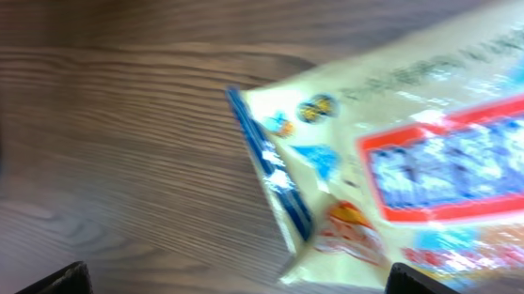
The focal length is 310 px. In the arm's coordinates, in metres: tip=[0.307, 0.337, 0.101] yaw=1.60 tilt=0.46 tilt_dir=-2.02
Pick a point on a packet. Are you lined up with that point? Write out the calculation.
Packet: pixel (393, 136)
Where the gripper would land: (309, 188)
Gap right in the picture ≈ 0.043 m
Gap up in the picture ≈ 0.039 m
Picture right, in the arm's axes = (cos(yaw), sin(yaw)) = (cos(1.60), sin(1.60)) = (-0.029, 1.000)
Picture up, in the arm's axes = (-sin(yaw), cos(yaw)) = (-1.000, -0.029)
Move = gap right · picture right + gap up · picture up = 0.043 · (-0.029, 1.000) + 0.039 · (-1.000, -0.029) = (-0.040, 0.042) m
New position = tip + move = (0.307, 0.337) + (-0.040, 0.042) = (0.267, 0.379) m
Length of the move = √((-0.040)² + 0.042²) = 0.058 m
Lined up (within 0.02 m)? 0.058 ≥ 0.02, so no
